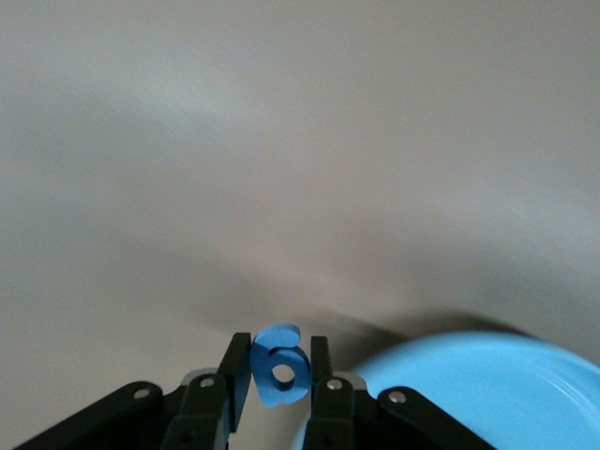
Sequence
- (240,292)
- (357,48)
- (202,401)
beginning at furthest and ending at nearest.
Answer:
(240,292)
(357,48)
(202,401)

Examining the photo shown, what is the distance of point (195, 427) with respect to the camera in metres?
0.092

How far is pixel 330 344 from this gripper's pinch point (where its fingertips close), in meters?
0.069

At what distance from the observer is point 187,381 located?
131 mm

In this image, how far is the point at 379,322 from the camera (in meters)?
0.223

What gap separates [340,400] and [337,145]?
0.470 feet

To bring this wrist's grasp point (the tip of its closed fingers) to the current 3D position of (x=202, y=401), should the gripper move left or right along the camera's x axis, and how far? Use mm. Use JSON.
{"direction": "left", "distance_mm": 20}

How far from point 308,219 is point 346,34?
108 millimetres

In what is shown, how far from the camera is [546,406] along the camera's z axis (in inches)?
8.51

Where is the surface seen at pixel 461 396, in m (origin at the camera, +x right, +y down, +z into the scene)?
(0.096, 0.101, 0.218)

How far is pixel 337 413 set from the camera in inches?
4.08

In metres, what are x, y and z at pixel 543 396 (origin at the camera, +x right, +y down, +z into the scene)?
(0.144, 0.100, 0.215)

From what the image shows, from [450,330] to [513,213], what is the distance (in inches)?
3.12

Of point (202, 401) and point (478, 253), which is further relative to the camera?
point (478, 253)

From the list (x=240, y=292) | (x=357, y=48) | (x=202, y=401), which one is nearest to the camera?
(x=202, y=401)

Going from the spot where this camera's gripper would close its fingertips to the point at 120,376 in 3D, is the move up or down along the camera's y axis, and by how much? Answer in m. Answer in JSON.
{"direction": "down", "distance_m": 0.036}

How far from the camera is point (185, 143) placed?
0.711 ft

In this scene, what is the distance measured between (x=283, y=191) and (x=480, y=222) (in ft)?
0.385

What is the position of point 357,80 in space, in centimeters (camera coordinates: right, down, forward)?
(3.1, -8.5, 20.7)

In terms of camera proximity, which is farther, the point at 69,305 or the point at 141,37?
the point at 69,305

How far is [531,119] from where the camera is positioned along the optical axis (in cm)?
20.5

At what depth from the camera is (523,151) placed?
0.207m

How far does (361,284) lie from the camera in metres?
0.221

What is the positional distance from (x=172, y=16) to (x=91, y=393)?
24.5cm

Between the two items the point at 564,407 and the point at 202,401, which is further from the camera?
the point at 564,407

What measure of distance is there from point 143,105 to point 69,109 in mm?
46

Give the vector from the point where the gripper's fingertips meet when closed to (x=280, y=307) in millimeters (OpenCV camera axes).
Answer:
(-3, -14, 61)
